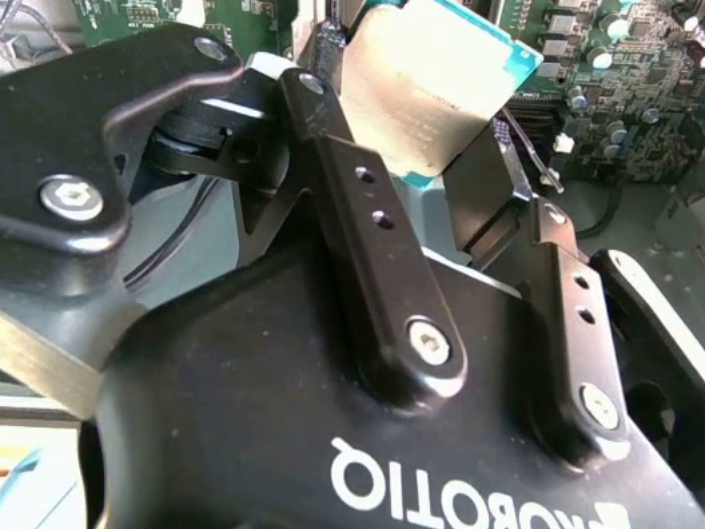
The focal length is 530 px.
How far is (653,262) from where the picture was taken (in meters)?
0.250

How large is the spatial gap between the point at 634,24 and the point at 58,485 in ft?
1.270

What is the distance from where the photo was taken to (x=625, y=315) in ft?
0.347

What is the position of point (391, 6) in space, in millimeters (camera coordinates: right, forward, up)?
(9, 125, 61)

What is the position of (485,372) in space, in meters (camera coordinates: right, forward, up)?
(0.018, 0.073, -0.015)

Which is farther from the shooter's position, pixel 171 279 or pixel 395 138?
pixel 171 279

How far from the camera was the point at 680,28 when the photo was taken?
0.749ft

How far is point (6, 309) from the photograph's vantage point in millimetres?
57

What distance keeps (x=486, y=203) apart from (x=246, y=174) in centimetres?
5.8

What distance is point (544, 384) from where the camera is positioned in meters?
0.072

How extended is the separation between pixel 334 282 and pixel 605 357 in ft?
0.136

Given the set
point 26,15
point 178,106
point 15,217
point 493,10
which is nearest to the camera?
point 15,217

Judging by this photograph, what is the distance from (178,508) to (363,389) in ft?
0.077

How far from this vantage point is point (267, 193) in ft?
0.364

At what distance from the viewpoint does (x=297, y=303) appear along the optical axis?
0.221 ft

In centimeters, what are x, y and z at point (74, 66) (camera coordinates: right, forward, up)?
(-4.0, 7.4, 2.8)

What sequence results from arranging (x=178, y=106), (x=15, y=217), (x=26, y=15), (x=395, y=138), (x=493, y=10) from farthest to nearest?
(x=26, y=15)
(x=493, y=10)
(x=395, y=138)
(x=178, y=106)
(x=15, y=217)

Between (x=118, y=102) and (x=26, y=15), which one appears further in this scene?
(x=26, y=15)

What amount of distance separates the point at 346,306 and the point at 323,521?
2.7 centimetres

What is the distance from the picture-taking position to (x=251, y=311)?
63mm

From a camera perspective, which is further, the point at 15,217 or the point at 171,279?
the point at 171,279

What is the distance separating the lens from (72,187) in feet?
0.197

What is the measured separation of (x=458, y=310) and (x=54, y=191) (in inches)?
2.18
